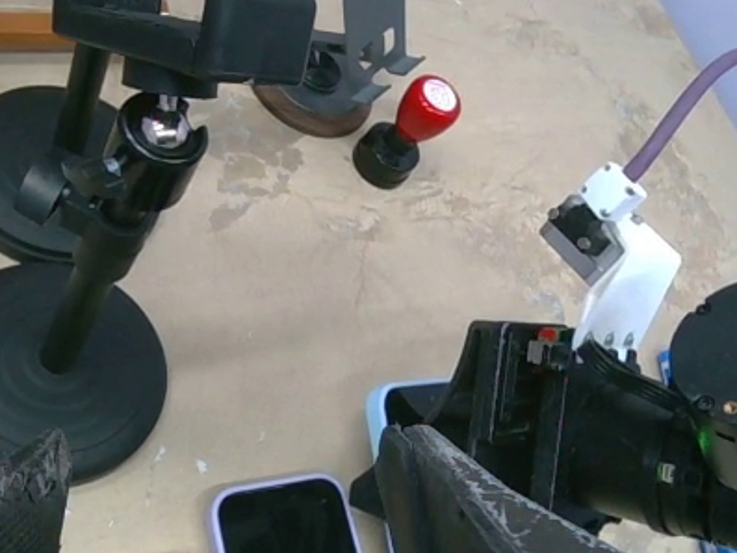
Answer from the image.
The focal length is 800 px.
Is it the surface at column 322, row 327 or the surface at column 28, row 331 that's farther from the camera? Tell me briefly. The surface at column 322, row 327, I'd say.
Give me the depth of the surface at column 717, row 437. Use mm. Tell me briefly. 251 mm.
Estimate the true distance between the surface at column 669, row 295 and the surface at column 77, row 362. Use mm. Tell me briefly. Close to 459 mm.
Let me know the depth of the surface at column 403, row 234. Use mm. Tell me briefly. Somewhere near 531 mm.
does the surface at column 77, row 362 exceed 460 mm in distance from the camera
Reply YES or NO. NO
